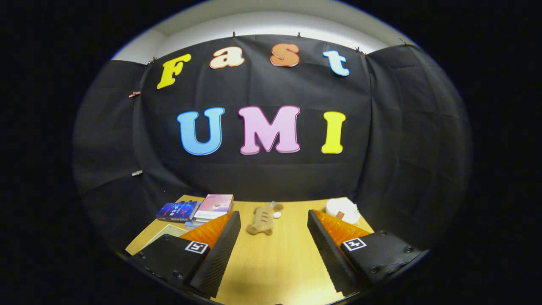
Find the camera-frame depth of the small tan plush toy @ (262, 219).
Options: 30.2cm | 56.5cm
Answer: 56.5cm
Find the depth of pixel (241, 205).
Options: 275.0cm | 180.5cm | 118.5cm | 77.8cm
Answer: 77.8cm
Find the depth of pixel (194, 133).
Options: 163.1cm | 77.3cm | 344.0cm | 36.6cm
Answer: 77.3cm
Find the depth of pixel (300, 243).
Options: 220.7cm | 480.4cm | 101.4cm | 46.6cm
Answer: 46.6cm
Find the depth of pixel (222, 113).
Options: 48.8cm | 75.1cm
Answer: 75.1cm
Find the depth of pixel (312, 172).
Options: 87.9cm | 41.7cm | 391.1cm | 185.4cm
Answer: 87.9cm
